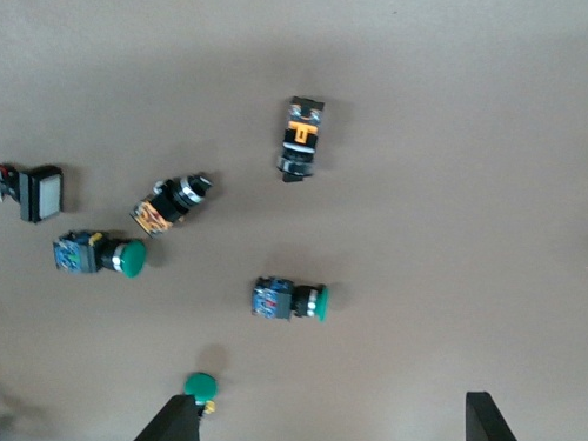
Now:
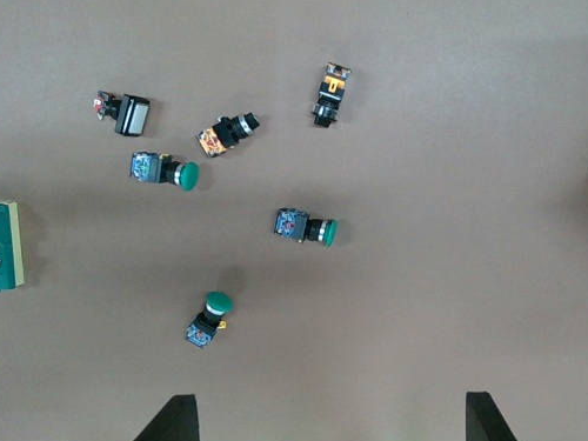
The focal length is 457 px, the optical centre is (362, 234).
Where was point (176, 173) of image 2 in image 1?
[116, 259]
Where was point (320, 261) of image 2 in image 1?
[314, 333]
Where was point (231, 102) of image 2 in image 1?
[169, 159]
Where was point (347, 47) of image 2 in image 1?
[315, 69]
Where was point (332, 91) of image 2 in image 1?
[301, 141]
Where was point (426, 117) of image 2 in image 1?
[431, 150]
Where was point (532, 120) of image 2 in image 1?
[572, 140]
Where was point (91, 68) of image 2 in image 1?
out of view
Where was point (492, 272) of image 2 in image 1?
[522, 320]
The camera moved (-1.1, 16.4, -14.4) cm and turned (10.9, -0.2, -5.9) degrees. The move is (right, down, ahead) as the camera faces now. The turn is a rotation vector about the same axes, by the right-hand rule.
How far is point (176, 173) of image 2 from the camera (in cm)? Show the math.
In image 1: (116, 259)
Lens distortion: small
With the camera's turn undone = (116, 259) rotated by (-10.9, 0.2, 5.9) degrees = (106, 322)
Disparity in y = 322 - 173 = 149 px
Pixels from centre = 322 - 234 = 88 px
Depth = (focal length * move down - pixels from centre * move ahead) / disparity = (457 * 16.4 - 88 * (-14.4)) / 149 = (7494.8 - (-1267.2)) / 149 = 8762 / 149 = 58.8 cm
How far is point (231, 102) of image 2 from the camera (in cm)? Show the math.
In image 1: (169, 159)
Lens distortion: small
With the camera's turn undone = (169, 159) rotated by (-10.9, 0.2, 5.9) degrees = (178, 228)
Disparity in y = 228 - 102 = 126 px
Pixels from centre = 228 - 234 = -6 px
Depth = (focal length * move down - pixels from centre * move ahead) / disparity = (457 * 16.4 - (-6) * (-14.4)) / 126 = (7494.8 - 86.4) / 126 = 7408.4 / 126 = 58.8 cm
